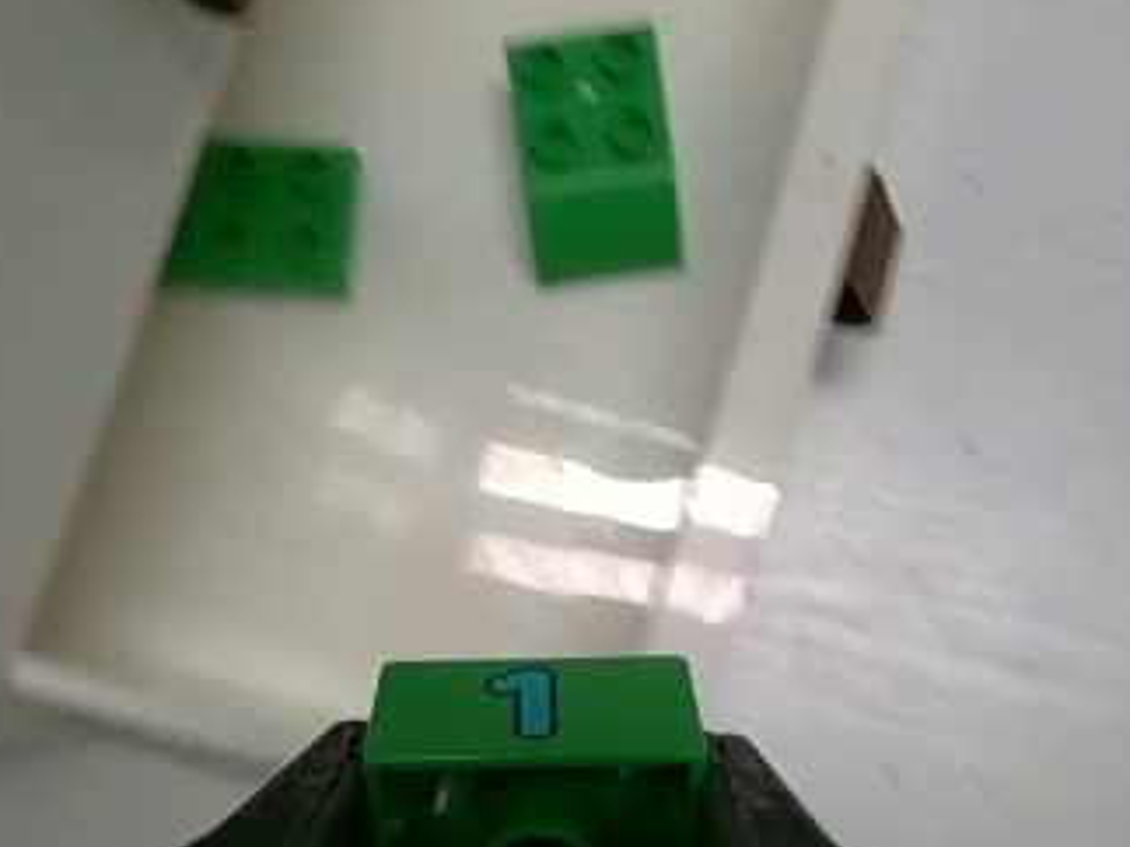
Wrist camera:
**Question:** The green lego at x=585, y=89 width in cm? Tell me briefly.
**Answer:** Best guess: 3.0 cm.

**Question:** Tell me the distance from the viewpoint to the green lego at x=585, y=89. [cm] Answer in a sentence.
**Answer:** It's about 27.9 cm away.

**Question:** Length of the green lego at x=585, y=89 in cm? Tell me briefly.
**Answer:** around 4.8 cm

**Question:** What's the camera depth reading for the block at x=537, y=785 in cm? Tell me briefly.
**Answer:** 13.0 cm from the camera.

